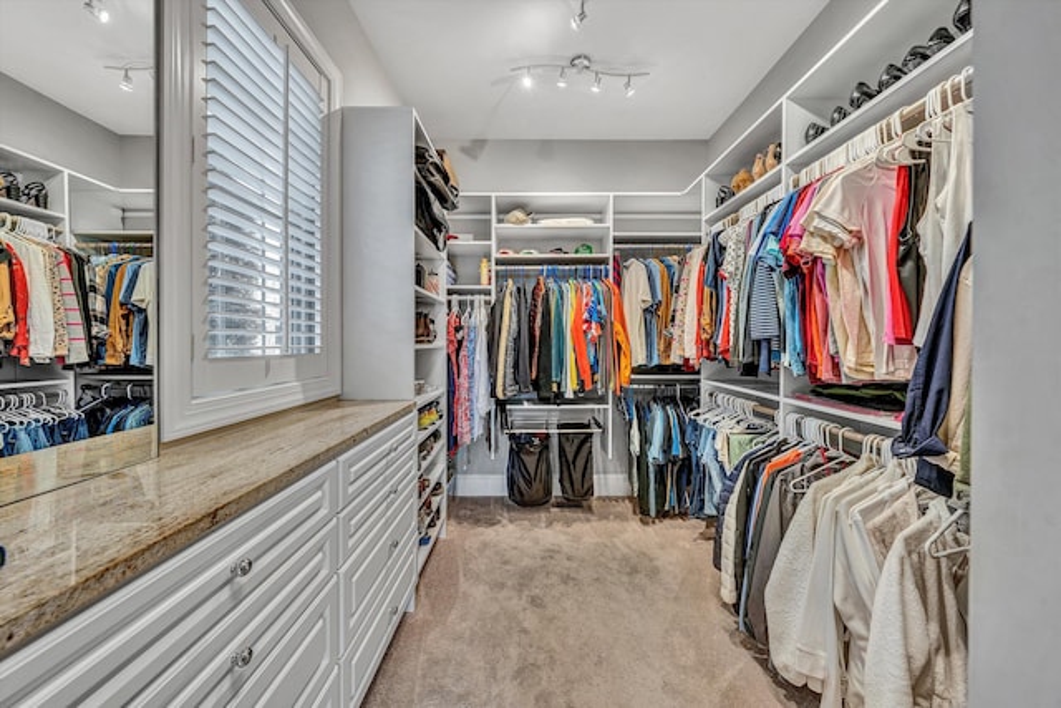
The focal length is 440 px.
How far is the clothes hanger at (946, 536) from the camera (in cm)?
107.0
